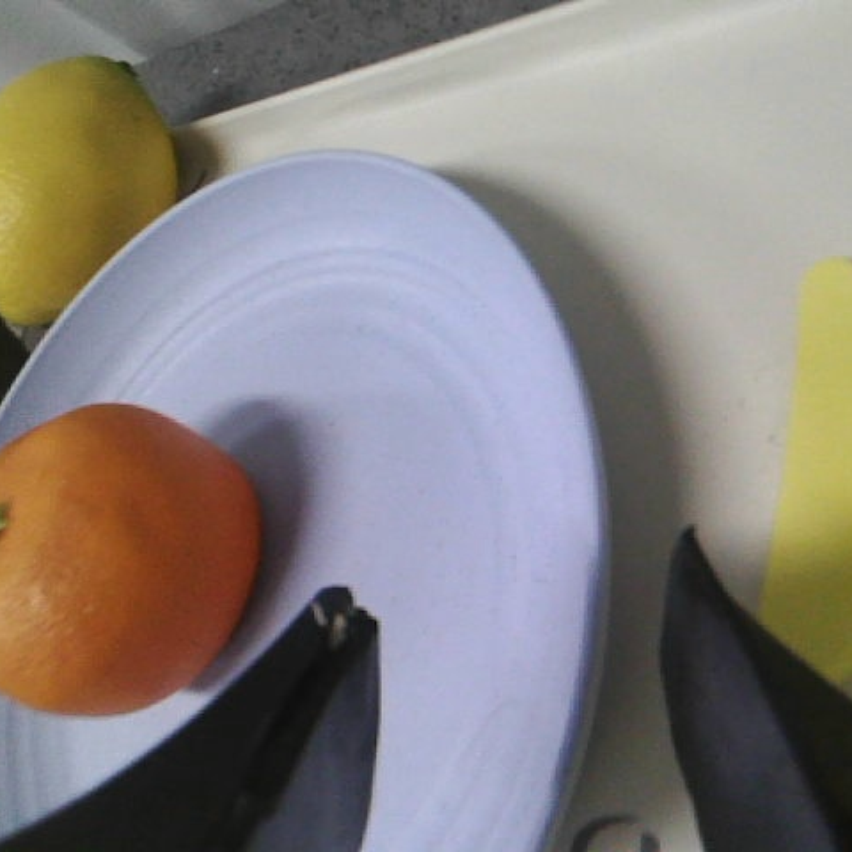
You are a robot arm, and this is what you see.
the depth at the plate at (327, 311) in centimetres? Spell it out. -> Twenty-five centimetres.
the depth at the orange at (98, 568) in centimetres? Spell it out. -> Eighteen centimetres.
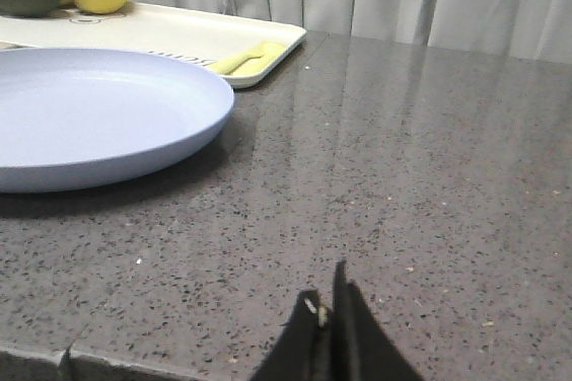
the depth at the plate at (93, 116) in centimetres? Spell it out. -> Thirty-seven centimetres.
